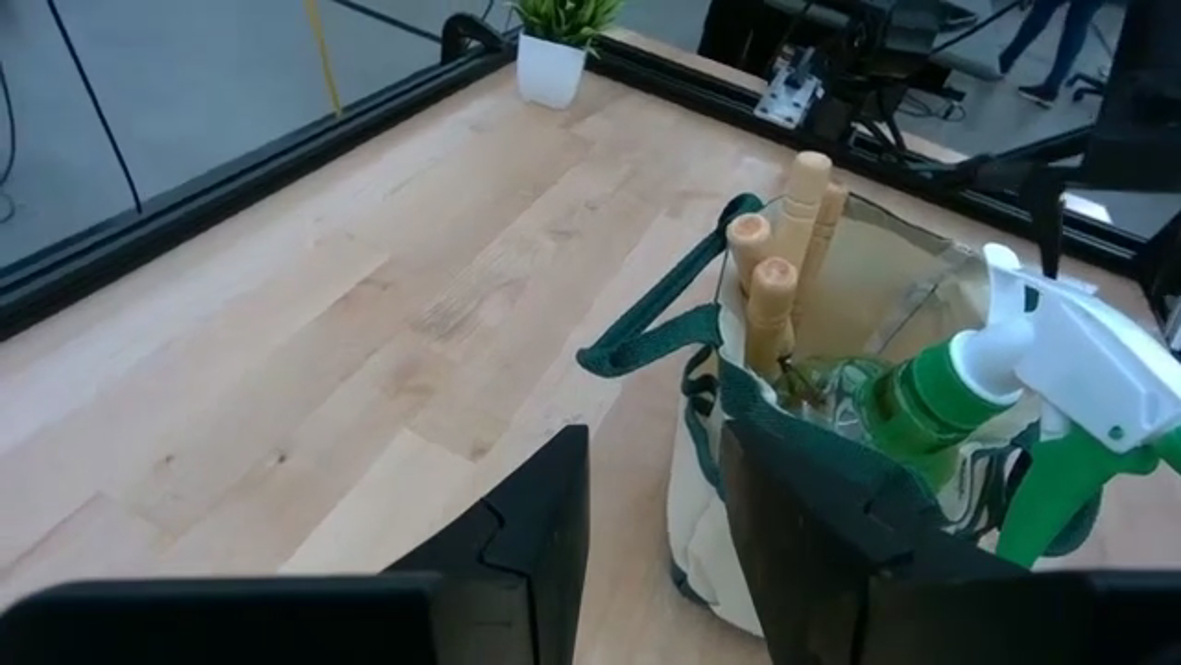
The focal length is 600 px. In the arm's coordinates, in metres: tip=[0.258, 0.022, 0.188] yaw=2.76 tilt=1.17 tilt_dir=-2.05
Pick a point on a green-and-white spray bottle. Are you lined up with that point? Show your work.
Green-and-white spray bottle: at (1025, 385)
Going straight down, the gripper lands: below the picture
Gap right in the picture ≈ 0.135 m
Gap up in the picture ≈ 0.061 m
Picture right, in the arm's axes = (cos(yaw), sin(yaw)) = (cos(2.76), sin(2.76)) = (-0.928, 0.372)
Picture up, in the arm's axes = (-sin(yaw), cos(yaw)) = (-0.372, -0.928)
Move = gap right × picture right + gap up × picture up = 0.135 × (-0.928, 0.372) + 0.061 × (-0.372, -0.928) = (-0.148, -0.006) m
New position = tip + move = (0.258, 0.022) + (-0.148, -0.006) = (0.110, 0.016) m
Length of the move = √((-0.148)² + (-0.006)²) = 0.148 m
Lined up (within 0.02 m)? 0.148 ≥ 0.02, so no
